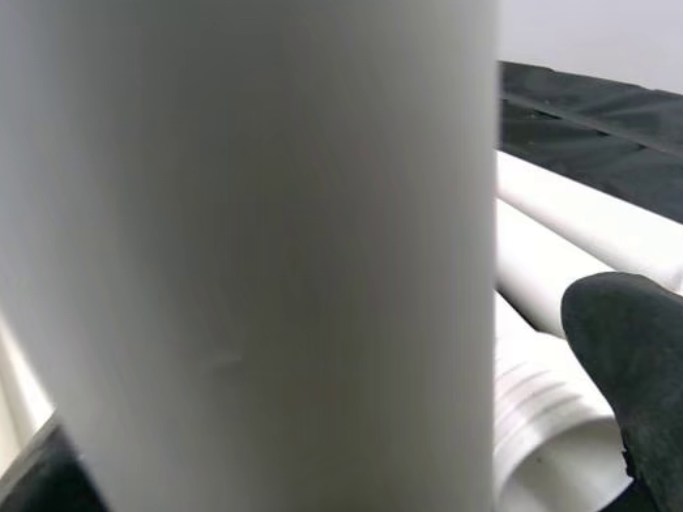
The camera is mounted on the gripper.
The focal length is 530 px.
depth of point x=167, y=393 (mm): 53
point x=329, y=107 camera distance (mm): 48
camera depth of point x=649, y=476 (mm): 69
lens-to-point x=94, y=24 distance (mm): 66
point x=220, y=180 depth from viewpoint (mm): 46
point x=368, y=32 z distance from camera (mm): 60
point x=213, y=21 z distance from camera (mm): 63
